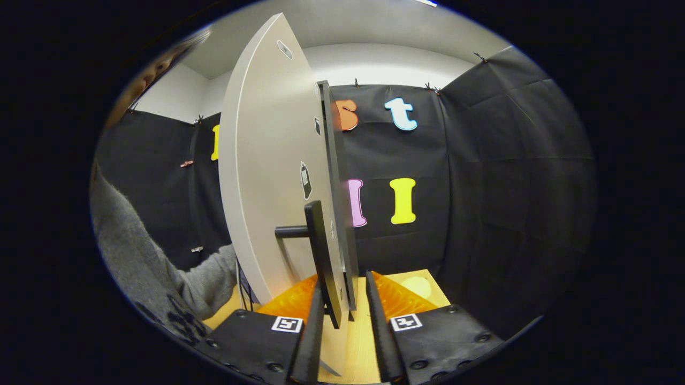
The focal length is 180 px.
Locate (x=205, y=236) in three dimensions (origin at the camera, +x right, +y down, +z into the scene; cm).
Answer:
(-96.9, 31.9, 89.0)

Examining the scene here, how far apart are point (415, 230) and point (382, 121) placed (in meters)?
0.709

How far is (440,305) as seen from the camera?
0.406 metres

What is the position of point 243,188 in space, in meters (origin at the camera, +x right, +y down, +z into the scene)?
(-0.054, -0.005, 0.081)

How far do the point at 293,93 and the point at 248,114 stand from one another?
0.415 feet

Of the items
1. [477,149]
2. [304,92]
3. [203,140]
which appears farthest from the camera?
[203,140]

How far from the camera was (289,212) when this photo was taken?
14.4cm

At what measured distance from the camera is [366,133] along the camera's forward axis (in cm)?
84.6

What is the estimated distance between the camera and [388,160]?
858 millimetres

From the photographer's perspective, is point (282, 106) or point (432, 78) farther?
point (432, 78)

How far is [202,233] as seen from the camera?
88.7 centimetres

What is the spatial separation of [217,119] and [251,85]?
4.213 feet

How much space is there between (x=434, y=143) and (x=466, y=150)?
203 mm

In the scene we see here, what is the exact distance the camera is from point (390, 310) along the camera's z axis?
2.68 inches

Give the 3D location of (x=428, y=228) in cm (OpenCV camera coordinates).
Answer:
(48.7, 20.8, 88.4)

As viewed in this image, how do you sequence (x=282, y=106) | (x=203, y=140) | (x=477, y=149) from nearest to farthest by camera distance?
1. (x=282, y=106)
2. (x=477, y=149)
3. (x=203, y=140)

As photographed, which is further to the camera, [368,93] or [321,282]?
[368,93]

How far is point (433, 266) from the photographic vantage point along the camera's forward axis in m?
0.901

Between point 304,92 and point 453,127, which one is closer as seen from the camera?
point 304,92

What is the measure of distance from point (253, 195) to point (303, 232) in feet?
0.144

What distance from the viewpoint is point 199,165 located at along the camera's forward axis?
0.882 meters

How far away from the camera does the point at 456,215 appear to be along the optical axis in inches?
32.98

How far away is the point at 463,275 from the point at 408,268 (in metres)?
0.361
